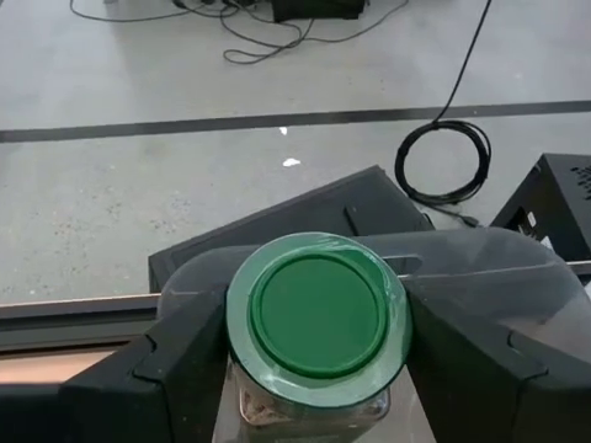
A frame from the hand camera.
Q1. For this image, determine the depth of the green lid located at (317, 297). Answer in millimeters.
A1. 91 millimeters, roughly.

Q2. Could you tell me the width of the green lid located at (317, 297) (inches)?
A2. Probably around 1.2 inches.

